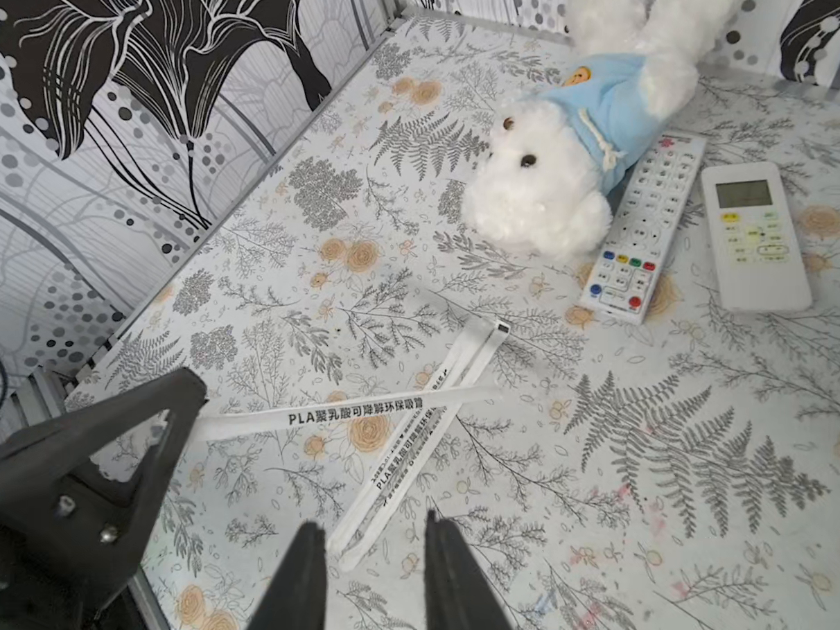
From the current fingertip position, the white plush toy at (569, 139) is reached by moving 16 cm to the right, 1 cm up and 33 cm forward.
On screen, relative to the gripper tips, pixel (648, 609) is lower.
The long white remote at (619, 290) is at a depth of 39 cm.
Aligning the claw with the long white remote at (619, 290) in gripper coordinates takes 20 cm to the right and 9 cm down.
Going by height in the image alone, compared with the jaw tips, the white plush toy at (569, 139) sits higher.
